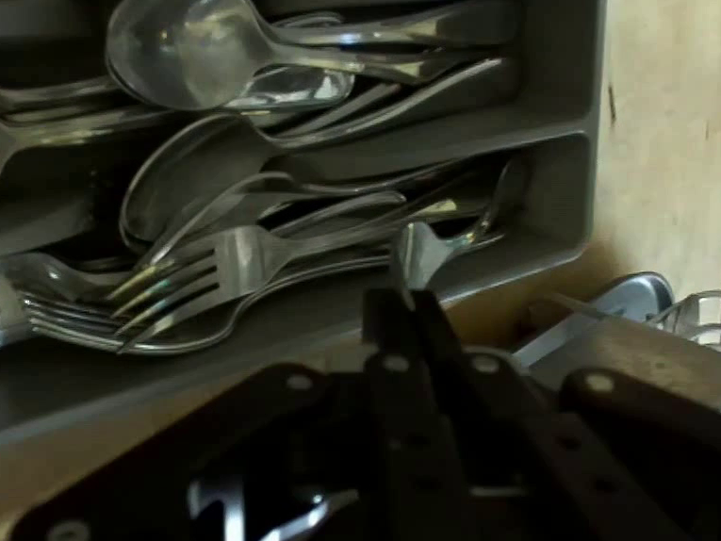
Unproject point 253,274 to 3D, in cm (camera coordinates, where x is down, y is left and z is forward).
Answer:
(0.2, 3.9, 25.0)

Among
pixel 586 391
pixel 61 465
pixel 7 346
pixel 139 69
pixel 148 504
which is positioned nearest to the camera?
pixel 148 504

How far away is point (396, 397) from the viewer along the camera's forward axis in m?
0.115

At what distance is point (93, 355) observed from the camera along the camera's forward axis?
0.227 metres

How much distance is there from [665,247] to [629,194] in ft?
0.170

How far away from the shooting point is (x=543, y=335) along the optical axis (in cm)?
33.6

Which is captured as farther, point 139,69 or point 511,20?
point 511,20

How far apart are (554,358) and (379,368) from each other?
199 mm

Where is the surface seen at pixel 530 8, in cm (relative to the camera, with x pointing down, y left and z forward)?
(-11.3, -7.2, 30.7)

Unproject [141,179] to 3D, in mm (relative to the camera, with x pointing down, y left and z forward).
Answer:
(-29, 69, 210)

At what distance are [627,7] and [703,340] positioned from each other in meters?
0.167

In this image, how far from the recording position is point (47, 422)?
0.205 meters

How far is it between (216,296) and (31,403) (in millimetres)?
70

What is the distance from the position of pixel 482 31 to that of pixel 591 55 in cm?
4.5

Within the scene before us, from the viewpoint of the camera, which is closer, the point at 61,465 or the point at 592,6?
the point at 61,465

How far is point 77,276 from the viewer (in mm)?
215

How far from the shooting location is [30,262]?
0.674 ft

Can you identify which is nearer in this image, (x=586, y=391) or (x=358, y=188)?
(x=586, y=391)

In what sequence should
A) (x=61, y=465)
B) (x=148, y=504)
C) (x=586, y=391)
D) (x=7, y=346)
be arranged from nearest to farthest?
(x=148, y=504)
(x=586, y=391)
(x=7, y=346)
(x=61, y=465)

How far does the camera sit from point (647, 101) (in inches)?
15.26

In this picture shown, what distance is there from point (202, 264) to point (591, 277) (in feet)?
0.811

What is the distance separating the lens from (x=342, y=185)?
0.878 ft

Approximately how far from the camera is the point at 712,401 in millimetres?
270
